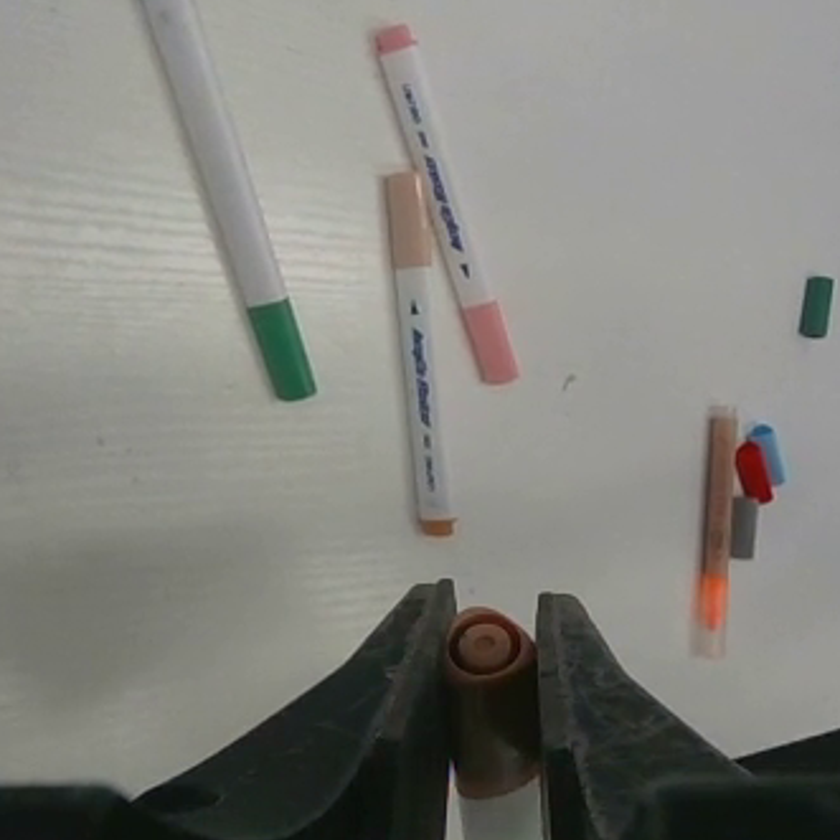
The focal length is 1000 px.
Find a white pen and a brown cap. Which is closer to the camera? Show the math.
White pen: at (407, 216), depth ≈ 32.2 cm
Brown cap: at (491, 661), depth ≈ 12.8 cm
Depths: 12.8 < 32.2
Closer: brown cap
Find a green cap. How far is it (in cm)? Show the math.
Position in the image: (277, 331)
Edge pixels: (267, 305), (299, 398)
Size in the image = √((299 - 267)² + (398 - 305)²) = 98 px
Physical size ≈ 2.9 cm
Depth = focal length × physical size / size in the image = 1000 × 2.9 / 98 = 29.6 cm
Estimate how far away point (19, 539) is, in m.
0.255
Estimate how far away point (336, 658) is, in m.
0.329
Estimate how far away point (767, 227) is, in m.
0.472
